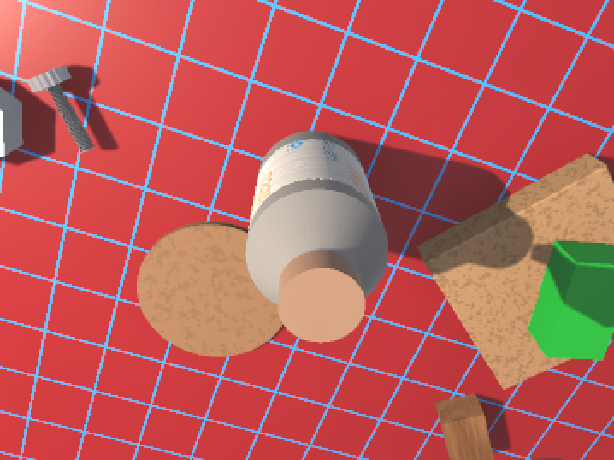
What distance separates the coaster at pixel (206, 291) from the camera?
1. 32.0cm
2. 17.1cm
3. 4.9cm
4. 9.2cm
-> 1.
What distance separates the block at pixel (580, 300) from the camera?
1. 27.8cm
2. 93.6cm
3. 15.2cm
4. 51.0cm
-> 1.
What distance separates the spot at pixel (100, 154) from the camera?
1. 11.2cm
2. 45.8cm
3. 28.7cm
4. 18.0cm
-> 3.
